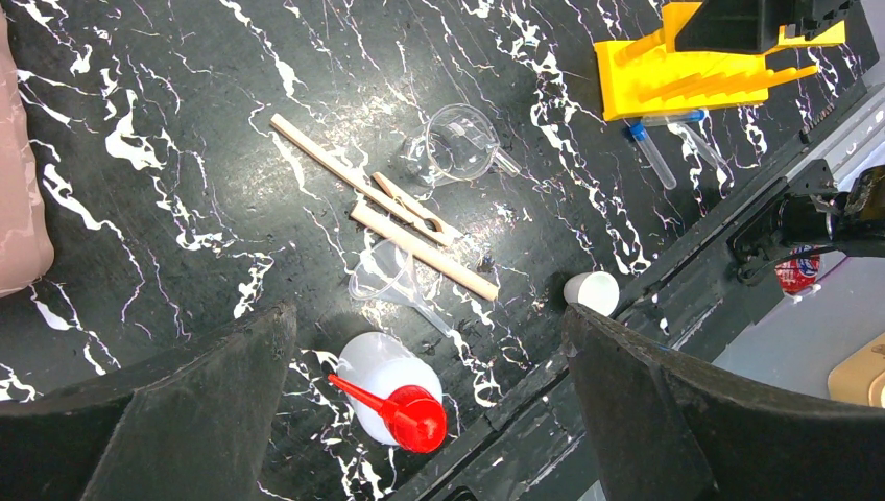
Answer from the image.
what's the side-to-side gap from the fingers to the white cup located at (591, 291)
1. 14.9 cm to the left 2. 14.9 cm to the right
2
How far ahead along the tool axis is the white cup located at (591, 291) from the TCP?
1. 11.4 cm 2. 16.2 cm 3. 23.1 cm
2
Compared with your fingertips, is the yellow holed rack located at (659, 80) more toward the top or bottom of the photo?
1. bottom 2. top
2
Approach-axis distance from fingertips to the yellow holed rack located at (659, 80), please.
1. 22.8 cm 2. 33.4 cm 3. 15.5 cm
2
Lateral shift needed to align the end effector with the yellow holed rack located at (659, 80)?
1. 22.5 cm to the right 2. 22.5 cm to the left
1
